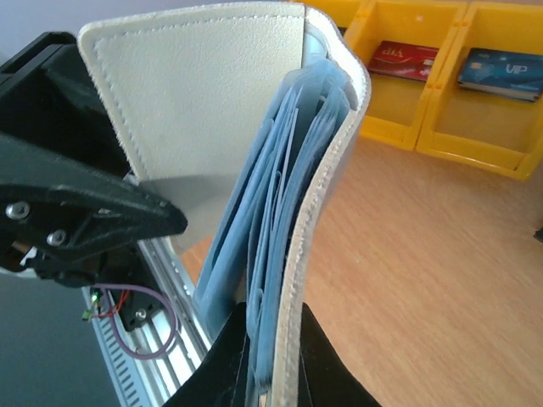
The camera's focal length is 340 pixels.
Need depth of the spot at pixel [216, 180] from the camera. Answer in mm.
144 mm
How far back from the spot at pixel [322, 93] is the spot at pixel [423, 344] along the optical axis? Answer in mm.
258 mm
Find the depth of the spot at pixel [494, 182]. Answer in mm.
385 mm
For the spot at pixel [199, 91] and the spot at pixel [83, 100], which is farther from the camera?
The spot at pixel [83, 100]
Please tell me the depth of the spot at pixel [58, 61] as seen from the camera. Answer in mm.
137 mm
